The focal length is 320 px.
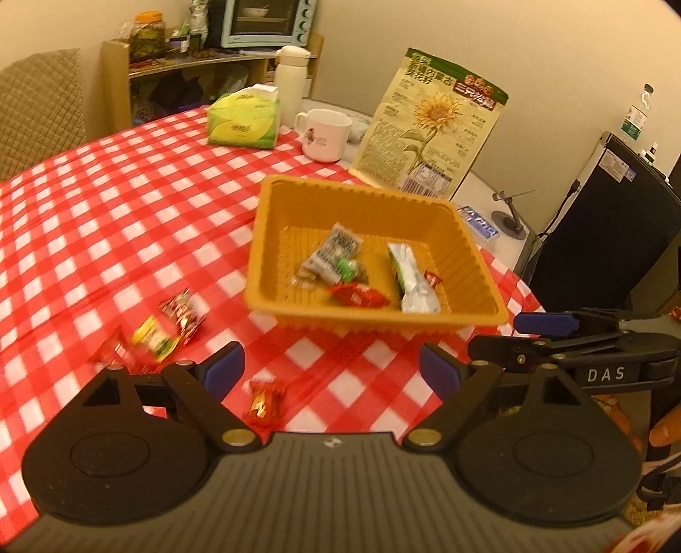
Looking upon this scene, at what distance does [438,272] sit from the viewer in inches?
17.13

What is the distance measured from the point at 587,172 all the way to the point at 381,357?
98.8 centimetres

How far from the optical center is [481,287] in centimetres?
35.5

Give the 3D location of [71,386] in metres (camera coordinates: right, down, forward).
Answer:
(-0.256, 0.115, 0.216)

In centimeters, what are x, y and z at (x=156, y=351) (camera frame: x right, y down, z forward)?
(-16.8, 7.9, 26.3)

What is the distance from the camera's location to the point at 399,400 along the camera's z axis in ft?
0.97

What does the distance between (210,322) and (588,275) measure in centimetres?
85.7

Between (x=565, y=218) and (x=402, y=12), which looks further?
(x=402, y=12)

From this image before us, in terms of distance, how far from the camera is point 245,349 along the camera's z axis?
301mm

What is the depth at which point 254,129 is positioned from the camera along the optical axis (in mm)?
539

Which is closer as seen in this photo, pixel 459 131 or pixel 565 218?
pixel 459 131

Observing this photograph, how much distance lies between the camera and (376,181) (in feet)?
1.84

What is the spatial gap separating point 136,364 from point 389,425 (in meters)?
0.24

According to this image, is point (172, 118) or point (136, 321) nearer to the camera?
point (136, 321)

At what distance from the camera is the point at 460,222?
42.3 centimetres

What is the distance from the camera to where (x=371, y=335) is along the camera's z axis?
342 mm

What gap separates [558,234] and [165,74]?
1.64 metres

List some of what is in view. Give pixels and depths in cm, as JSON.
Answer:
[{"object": "worktop", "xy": [85, 221], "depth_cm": 35.9}]
